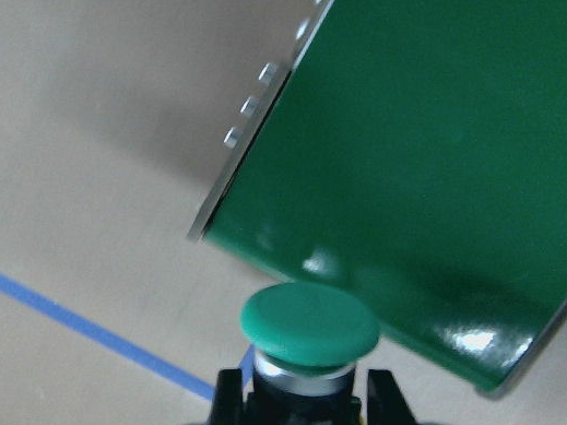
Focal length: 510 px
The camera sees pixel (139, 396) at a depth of 30.0 centimeters.
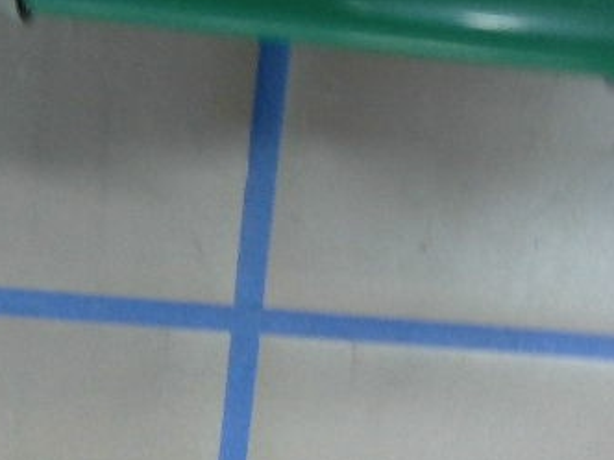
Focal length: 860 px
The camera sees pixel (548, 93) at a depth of 28.1 centimeters.
